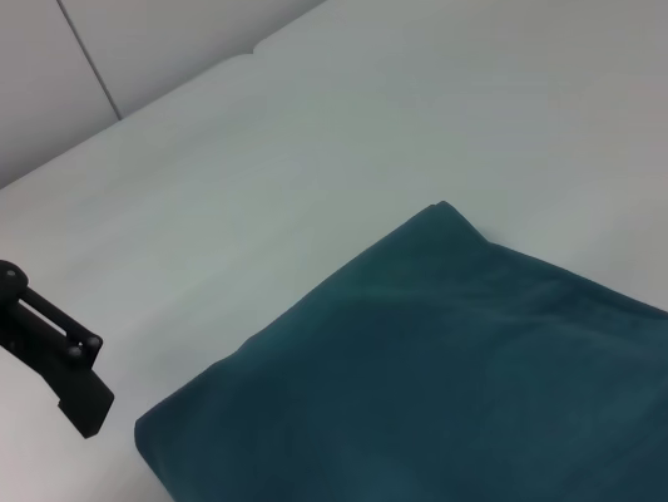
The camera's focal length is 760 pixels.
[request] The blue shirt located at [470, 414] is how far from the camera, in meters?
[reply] 0.367 meters.
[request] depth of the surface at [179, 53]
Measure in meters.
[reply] 0.812 meters.
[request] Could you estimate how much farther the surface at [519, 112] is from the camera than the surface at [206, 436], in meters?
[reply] 0.152 meters.
